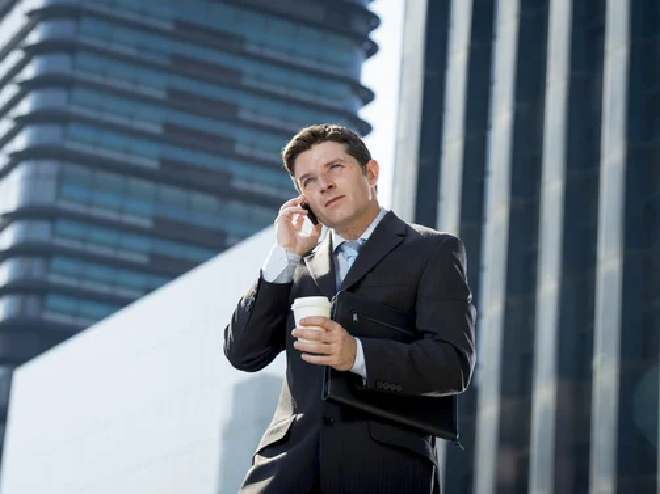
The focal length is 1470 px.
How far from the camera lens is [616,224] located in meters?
27.9

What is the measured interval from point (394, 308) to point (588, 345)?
2516 centimetres

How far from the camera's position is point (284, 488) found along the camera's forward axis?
12.6 feet

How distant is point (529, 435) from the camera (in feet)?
97.8

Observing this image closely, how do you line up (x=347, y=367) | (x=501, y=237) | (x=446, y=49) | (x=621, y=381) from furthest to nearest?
(x=446, y=49) → (x=501, y=237) → (x=621, y=381) → (x=347, y=367)

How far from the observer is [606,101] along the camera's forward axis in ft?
95.9

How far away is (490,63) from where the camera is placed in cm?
3631

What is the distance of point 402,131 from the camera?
37737mm

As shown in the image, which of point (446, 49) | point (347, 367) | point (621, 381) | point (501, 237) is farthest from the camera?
point (446, 49)

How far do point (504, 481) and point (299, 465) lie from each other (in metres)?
26.5

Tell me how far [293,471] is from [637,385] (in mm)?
23455

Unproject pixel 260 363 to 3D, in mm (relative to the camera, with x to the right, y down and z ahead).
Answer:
(-202, 339, 4259)

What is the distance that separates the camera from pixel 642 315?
27129mm

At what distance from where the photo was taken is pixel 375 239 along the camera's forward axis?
13.5 ft

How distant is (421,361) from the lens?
3758 millimetres

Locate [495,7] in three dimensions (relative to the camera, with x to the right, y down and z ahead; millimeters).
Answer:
(4124, -5989, 36595)

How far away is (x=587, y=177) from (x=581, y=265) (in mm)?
2032

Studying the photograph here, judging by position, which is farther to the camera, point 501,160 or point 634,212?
point 501,160

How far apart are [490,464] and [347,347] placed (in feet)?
88.9

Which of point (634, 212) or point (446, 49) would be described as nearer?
point (634, 212)

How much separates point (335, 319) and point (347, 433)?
0.30 meters

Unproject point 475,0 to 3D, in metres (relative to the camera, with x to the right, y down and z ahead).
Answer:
(3.66, -6.19, 36.85)

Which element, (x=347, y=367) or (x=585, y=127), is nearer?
(x=347, y=367)
